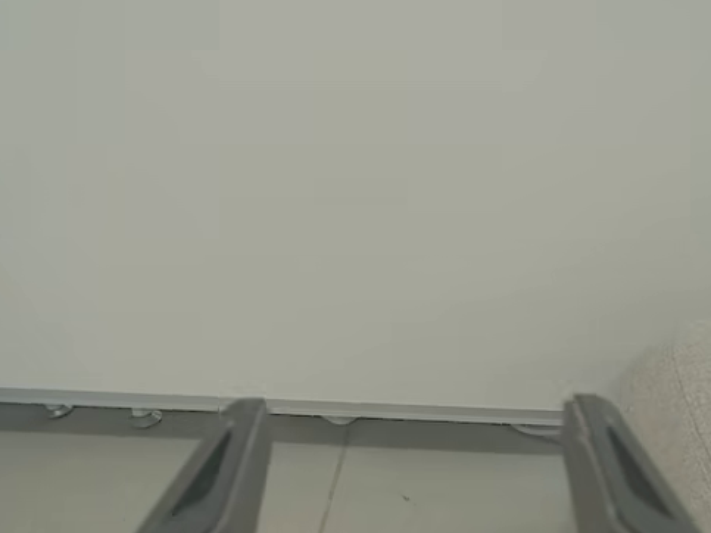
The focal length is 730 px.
The 3D distance between the spot at pixel (409,306) and the spot at pixel (336,332) comes to 83 millimeters.
The spot at pixel (336,332) has a depth from the camera of 755 millimeters.
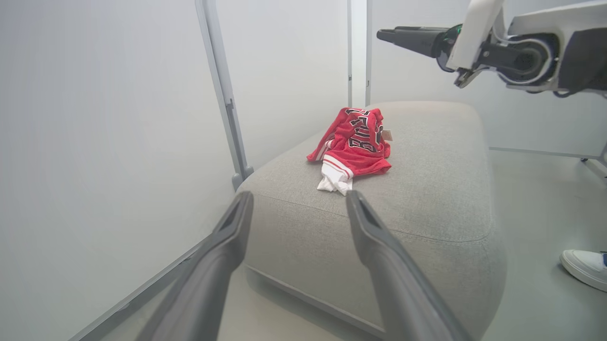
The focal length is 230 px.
The 3D distance between the spot at pixel (113,90) and the spot at pixel (158,59) comes to 132 millimeters.
The spot at pixel (296,127) has a depth from the camera of 1149 millimeters.
